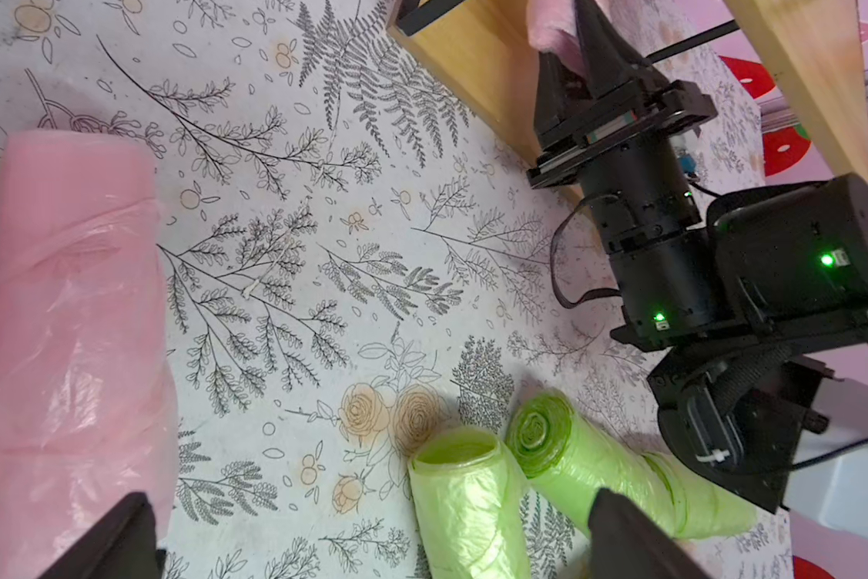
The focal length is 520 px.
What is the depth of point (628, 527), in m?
0.08
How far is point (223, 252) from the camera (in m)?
0.25
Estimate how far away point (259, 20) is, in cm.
27.9
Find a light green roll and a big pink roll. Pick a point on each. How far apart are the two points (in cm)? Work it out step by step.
Light green roll: pixel (465, 474), depth ≈ 26.3 cm
Big pink roll: pixel (75, 384), depth ≈ 16.4 cm
Offset in the image plane ≈ 15.7 cm
Depth offset = 26.3 − 16.4 = 9.9 cm
Straight-line distance = √(offset in the image plane² + depth offset²) = √(15.7² + 9.9²) = 18.6 cm
